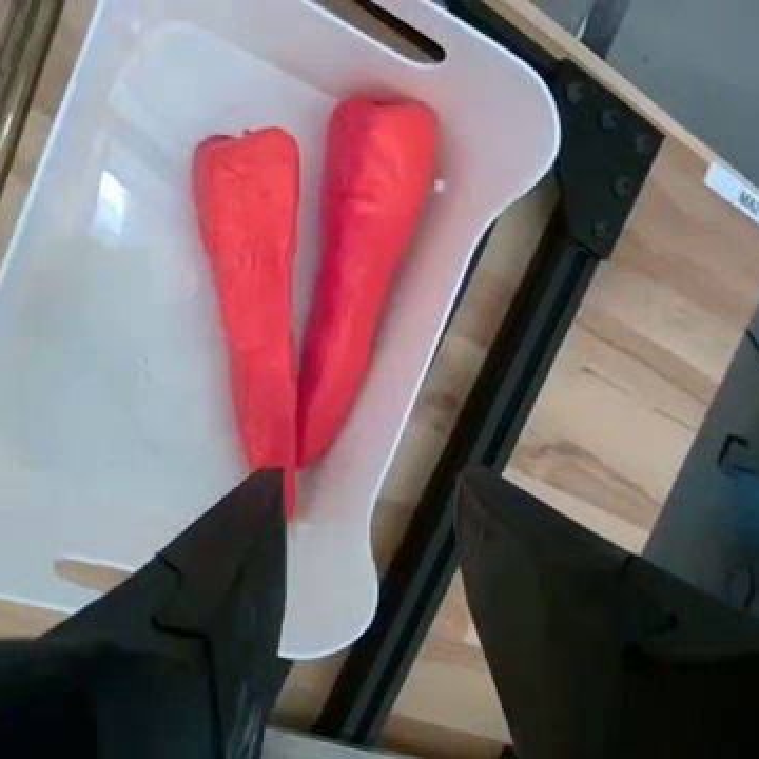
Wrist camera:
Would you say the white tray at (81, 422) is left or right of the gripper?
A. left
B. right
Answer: A
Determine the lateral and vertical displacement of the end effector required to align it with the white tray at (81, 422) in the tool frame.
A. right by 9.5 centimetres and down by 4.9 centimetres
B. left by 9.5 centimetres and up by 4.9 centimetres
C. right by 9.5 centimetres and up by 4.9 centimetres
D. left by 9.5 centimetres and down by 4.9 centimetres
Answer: D
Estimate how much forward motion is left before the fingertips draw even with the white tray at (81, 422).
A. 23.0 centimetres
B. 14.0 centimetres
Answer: B
